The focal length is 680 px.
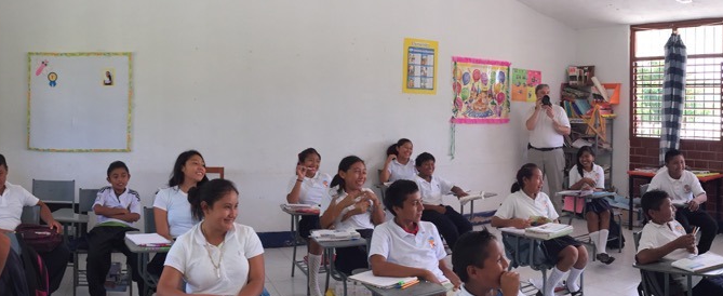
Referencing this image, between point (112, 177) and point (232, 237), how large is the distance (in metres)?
2.86

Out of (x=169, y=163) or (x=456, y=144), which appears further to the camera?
(x=456, y=144)

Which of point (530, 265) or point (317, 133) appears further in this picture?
point (317, 133)

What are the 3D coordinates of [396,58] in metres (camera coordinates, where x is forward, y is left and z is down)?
(7.75, -0.39, -1.01)

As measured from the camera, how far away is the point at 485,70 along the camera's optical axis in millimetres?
8500

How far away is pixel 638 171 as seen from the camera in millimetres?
8333

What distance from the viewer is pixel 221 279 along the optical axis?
3027mm

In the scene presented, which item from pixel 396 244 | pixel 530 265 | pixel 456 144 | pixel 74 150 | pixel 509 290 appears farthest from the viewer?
pixel 456 144

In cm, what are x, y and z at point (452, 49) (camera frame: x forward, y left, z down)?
(817, -109, -118)

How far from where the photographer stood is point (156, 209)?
4.64 m

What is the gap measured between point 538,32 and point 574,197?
2.76m

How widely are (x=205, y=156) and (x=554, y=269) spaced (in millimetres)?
3711

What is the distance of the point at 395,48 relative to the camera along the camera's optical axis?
7.74 metres

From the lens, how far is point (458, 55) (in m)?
8.23

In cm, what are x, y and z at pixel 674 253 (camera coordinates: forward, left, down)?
(386, -180, 61)

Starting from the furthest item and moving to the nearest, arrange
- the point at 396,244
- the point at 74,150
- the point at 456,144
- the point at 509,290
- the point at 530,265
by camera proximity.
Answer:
the point at 456,144
the point at 74,150
the point at 530,265
the point at 396,244
the point at 509,290

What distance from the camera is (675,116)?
8.49 meters

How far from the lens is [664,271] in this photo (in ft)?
11.8

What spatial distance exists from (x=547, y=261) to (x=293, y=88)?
3501 millimetres

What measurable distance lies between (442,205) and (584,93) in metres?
3.77

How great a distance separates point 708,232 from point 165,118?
531 centimetres

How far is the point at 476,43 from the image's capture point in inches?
330

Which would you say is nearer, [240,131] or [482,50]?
[240,131]
